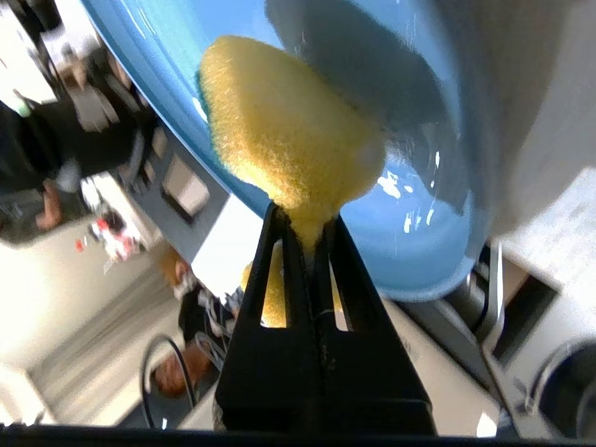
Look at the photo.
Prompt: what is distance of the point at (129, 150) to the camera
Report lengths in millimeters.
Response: 377 mm

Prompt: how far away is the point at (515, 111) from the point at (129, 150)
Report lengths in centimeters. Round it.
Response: 35 cm

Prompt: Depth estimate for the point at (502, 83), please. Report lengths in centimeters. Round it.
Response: 10 cm

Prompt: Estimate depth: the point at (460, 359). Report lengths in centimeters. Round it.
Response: 32 cm

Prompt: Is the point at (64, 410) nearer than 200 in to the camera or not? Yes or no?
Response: Yes

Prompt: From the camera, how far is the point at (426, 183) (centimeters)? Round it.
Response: 14 cm

